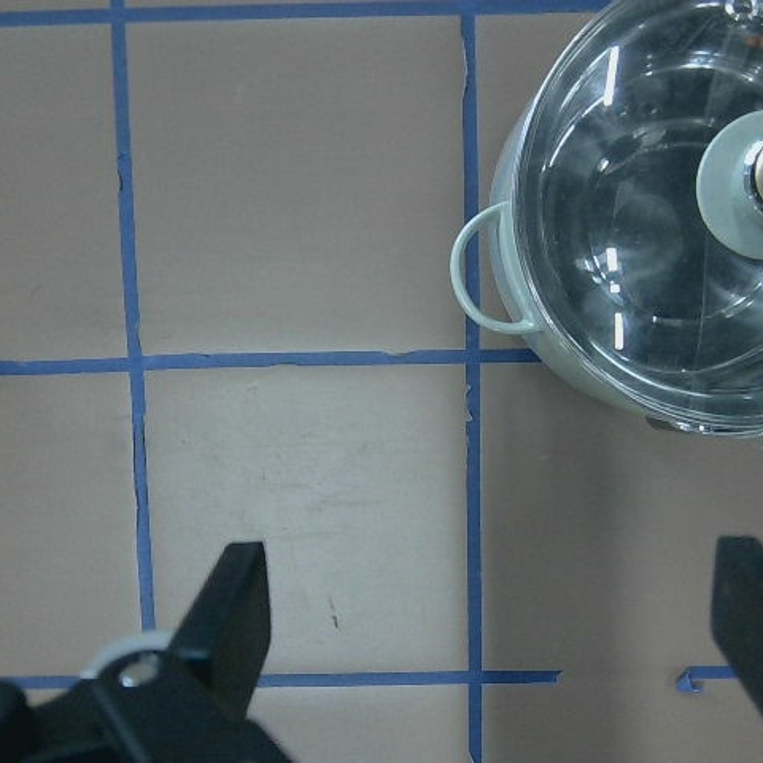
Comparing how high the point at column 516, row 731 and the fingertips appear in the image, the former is lower.
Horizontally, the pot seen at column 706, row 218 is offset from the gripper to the right.
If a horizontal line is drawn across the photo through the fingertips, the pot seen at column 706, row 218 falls above it.
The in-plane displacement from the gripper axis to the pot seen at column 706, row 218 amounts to 0.112 m right and 0.073 m up.
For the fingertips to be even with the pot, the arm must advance 0.215 m.
